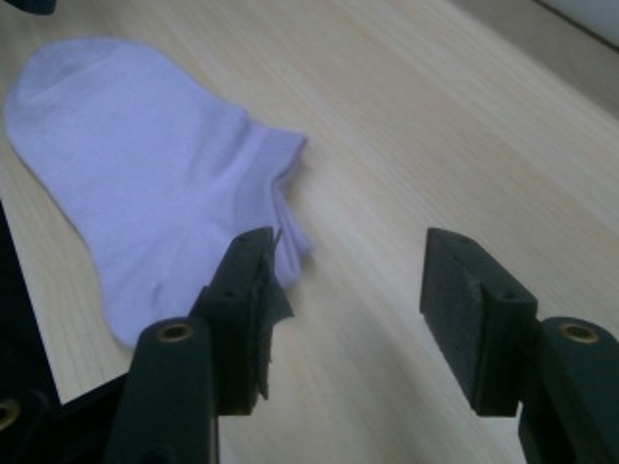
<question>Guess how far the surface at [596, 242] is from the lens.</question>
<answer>Estimated at 5.8 in.</answer>
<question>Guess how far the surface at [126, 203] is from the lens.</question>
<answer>Estimated at 6.9 in.</answer>
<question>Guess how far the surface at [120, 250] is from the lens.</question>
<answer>Estimated at 6.5 in.</answer>
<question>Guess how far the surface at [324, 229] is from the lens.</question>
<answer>Estimated at 6.4 in.</answer>
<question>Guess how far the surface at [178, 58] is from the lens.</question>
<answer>Estimated at 8.6 in.</answer>
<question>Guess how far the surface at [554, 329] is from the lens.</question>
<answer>Estimated at 2.6 in.</answer>
